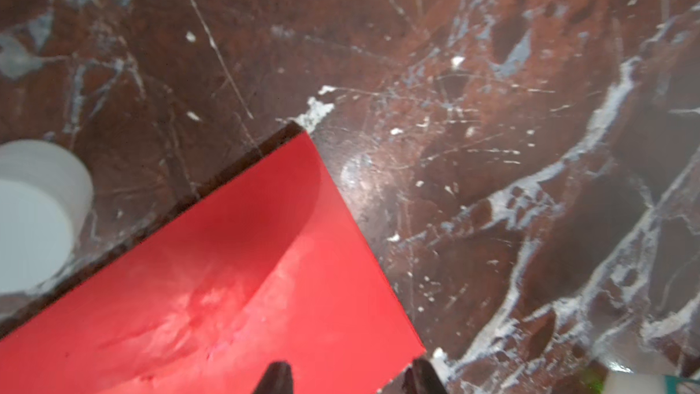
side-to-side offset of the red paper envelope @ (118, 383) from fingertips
left by 6.7 centimetres
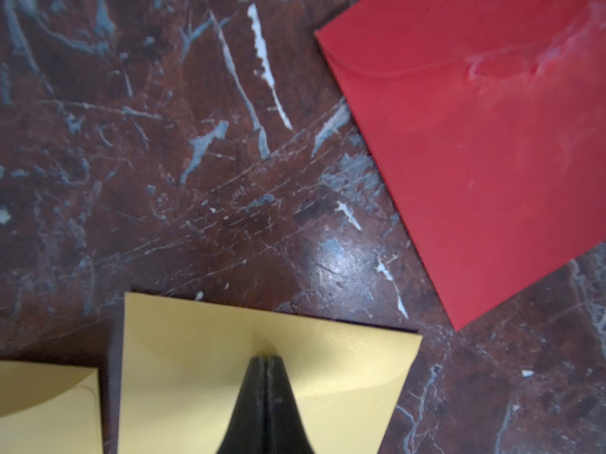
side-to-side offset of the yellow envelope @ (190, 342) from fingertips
left by 2.8 centimetres
